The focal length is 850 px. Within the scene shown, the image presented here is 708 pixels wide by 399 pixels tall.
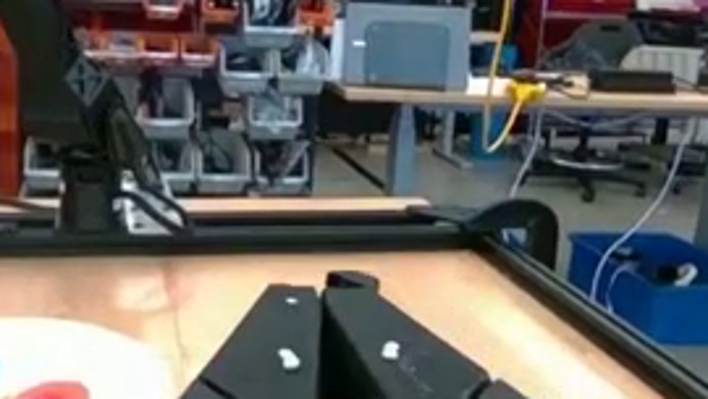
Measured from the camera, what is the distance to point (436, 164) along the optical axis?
3590 mm

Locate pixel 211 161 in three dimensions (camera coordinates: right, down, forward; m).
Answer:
(-0.394, -0.104, 2.285)

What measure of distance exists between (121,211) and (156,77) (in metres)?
1.502

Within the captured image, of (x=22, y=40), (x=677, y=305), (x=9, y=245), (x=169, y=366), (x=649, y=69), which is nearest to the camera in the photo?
(x=169, y=366)

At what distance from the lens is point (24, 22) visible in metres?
0.618

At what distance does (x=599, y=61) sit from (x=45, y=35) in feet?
8.489

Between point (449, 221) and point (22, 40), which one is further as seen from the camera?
point (449, 221)

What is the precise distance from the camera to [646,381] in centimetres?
60.2

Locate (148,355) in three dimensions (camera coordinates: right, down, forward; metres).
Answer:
(-0.127, 0.096, 0.513)

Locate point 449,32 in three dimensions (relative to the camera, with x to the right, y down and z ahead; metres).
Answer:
(0.251, -0.455, 2.356)

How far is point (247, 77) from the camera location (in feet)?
7.366

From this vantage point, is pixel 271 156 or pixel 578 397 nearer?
pixel 578 397

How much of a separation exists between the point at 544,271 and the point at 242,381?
71.4 centimetres

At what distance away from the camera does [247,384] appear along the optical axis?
73 millimetres

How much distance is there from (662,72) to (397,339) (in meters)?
2.981

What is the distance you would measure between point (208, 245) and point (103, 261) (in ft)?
0.316

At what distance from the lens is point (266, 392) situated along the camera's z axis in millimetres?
71

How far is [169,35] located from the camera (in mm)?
2195

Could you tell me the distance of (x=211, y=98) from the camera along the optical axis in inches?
89.60

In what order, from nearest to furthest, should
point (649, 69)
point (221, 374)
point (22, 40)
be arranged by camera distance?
point (221, 374)
point (22, 40)
point (649, 69)

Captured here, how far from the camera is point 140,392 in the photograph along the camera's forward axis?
1.550ft

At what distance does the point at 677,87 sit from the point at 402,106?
926mm

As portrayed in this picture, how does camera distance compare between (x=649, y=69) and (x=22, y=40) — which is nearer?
(x=22, y=40)
